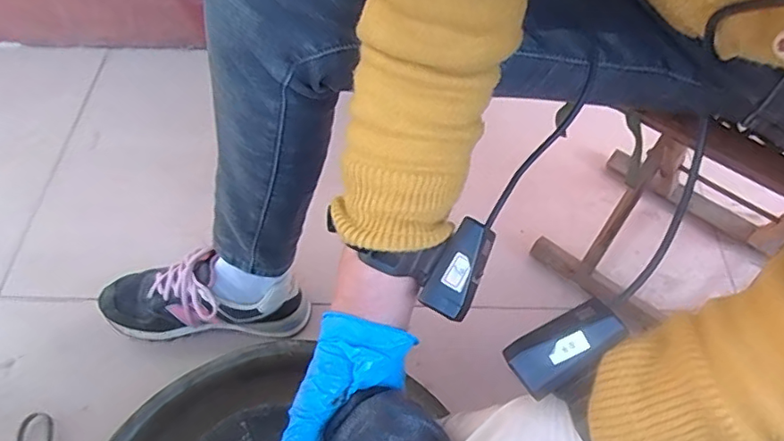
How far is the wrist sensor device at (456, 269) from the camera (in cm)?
38.8
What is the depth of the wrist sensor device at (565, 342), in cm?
33.3
